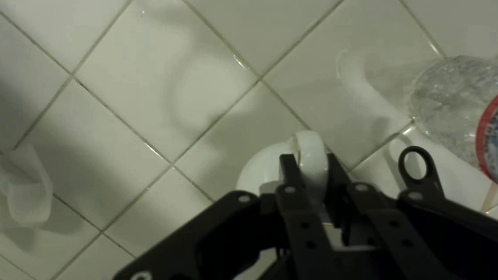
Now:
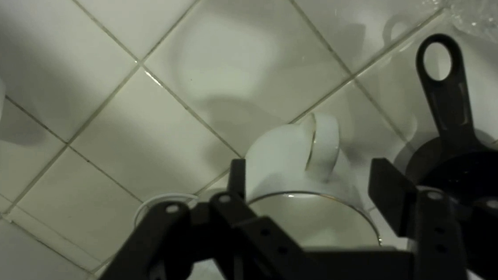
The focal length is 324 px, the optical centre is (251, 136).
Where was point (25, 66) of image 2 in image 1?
[73, 168]
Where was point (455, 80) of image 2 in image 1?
[430, 180]
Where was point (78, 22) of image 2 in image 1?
[122, 134]
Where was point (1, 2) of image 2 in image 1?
[60, 121]
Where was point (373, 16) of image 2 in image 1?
[361, 125]
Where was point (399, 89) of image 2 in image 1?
[388, 179]
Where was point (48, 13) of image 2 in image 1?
[98, 127]
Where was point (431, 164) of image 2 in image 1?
hidden
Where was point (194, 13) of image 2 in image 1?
[218, 126]
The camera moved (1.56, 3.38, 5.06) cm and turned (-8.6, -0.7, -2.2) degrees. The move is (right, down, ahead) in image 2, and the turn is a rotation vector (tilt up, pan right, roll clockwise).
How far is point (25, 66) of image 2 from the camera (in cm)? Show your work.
In image 1: (73, 168)
Lens distortion: small
With the camera's turn undone = (73, 168) rotated by (8.6, 0.7, 2.2) degrees = (78, 112)
Disparity in x = 78 - 25 = 53 px
Pixels from centre = 78 - 251 = -173 px
Depth = (focal length × move right - pixels from centre × move ahead) / disparity = (324 × 1.56 - (-173) × 5.06) / 53 = (505.44 - (-875.38)) / 53 = 1380.82 / 53 = 26.1 cm
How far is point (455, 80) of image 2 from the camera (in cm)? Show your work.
In image 1: (430, 180)
Lens distortion: small
With the camera's turn undone = (430, 180) rotated by (8.6, 0.7, 2.2) degrees = (432, 138)
Disparity in y = 138 - 80 = 58 px
Pixels from centre = 138 - 136 = 2 px
Depth = (focal length × move down - pixels from centre × move ahead) / disparity = (324 × 3.38 - 2 × 5.06) / 58 = (1095.12 - 10.12) / 58 = 1085 / 58 = 18.7 cm
